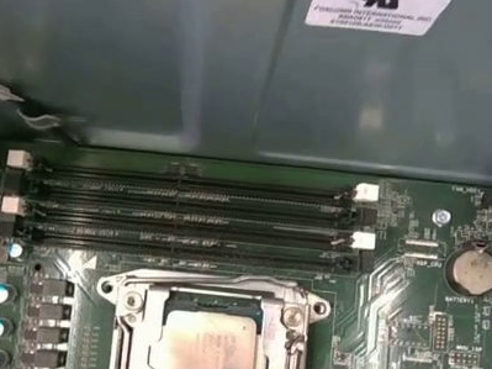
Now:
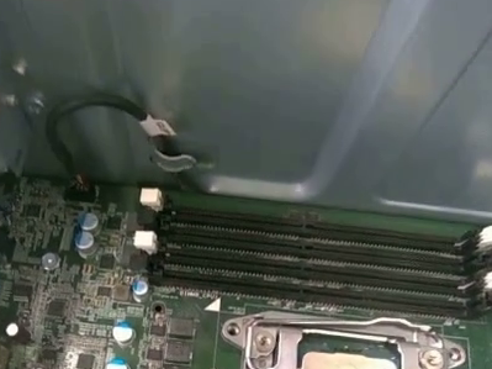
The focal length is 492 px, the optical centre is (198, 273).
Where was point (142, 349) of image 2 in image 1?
[23, 307]
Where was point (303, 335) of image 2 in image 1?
[171, 293]
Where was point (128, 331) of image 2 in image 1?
[4, 293]
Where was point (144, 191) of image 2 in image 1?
[11, 154]
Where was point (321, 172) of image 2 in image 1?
[191, 126]
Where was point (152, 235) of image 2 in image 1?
[19, 200]
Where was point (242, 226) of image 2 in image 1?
[119, 182]
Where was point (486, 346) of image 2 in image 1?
[353, 299]
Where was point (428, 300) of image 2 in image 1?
[299, 256]
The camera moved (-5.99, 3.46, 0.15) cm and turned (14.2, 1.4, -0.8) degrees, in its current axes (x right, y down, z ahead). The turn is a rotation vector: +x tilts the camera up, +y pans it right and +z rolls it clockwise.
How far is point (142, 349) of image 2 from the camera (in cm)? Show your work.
Match in image 1: (23, 307)
Lens distortion: small
Corrected for the turn = (23, 307) rotated by (-14.2, -1.4, 0.8) degrees = (-1, 433)
Shift in x = -1 - 142 = -143 px
Pixels from centre = -1 - 198 = -199 px
Depth = (focal length × move right - pixels from centre × move ahead) / shift = (492 × (-5.99) - (-199) × 0.15) / (-143) = (-2947.08 - (-29.85)) / (-143) = -2917.23 / (-143) = 20.4 cm
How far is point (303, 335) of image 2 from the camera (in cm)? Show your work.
Match in image 1: (171, 293)
Lens distortion: small
Corrected for the turn = (171, 293) rotated by (-14.2, -1.4, 0.8) degrees = (156, 419)
Shift in x = 156 - 303 = -147 px
Pixels from centre = 156 - 198 = -42 px
Depth = (focal length × move right - pixels from centre × move ahead) / shift = (492 × (-5.99) - (-42) × 0.15) / (-147) = (-2947.08 - (-6.3)) / (-147) = -2940.78 / (-147) = 20.0 cm
